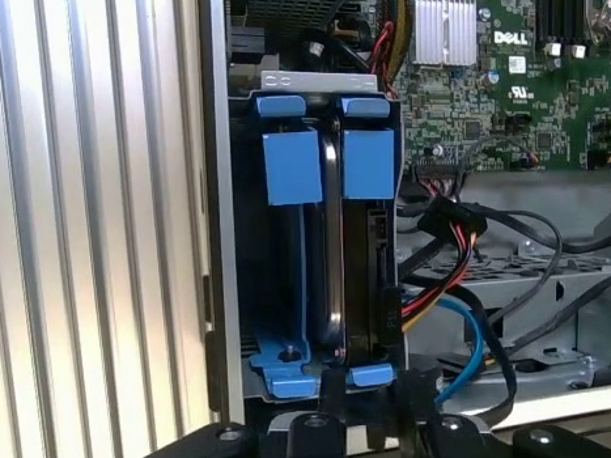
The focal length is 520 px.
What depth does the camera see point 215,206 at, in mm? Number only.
178
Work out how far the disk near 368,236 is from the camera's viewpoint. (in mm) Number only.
205
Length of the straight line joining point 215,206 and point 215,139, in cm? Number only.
2.2
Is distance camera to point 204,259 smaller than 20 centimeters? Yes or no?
No
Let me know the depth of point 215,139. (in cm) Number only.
17.5
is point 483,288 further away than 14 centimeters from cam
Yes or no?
Yes
